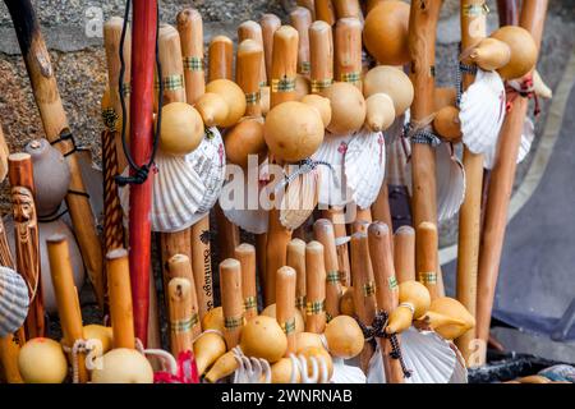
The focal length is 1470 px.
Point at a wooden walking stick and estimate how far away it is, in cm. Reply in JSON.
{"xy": [277, 97], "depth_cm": 179.7}
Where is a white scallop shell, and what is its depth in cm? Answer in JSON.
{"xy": [423, 359], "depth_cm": 180.6}
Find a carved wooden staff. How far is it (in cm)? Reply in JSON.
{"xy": [192, 96], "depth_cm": 176.6}
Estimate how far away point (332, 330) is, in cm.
175.0
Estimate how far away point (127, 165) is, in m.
1.752
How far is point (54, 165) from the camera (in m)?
1.732
